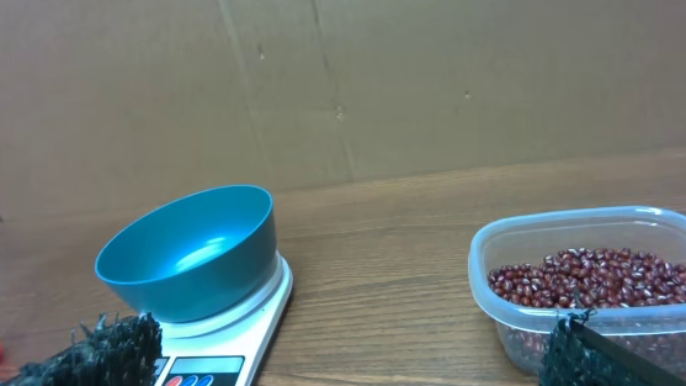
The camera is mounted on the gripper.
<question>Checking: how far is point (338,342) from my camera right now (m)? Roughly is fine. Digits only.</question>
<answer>0.35</answer>
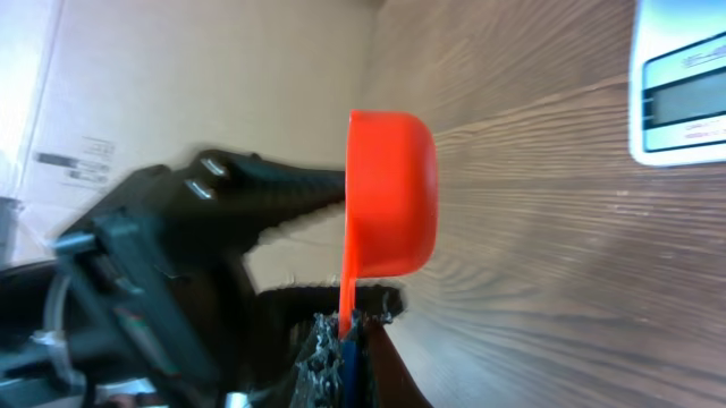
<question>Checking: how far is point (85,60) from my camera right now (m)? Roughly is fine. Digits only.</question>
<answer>0.69</answer>
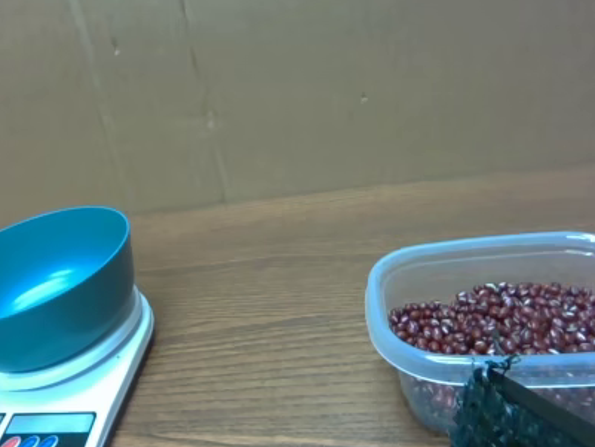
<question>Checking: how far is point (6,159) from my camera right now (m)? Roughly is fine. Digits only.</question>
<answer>0.65</answer>
